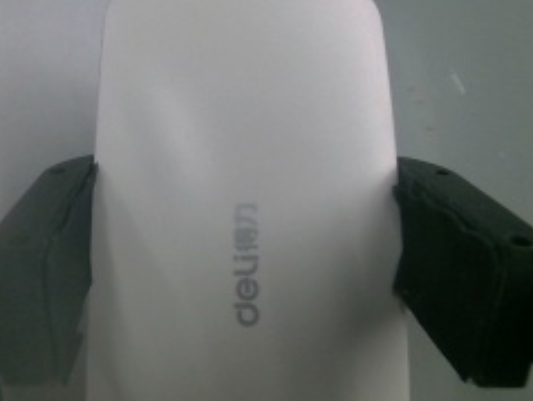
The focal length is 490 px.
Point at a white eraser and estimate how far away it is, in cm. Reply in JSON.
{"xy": [247, 334], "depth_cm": 7.6}
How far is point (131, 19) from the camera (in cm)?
9.5
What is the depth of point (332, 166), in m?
0.084
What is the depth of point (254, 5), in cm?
9.5
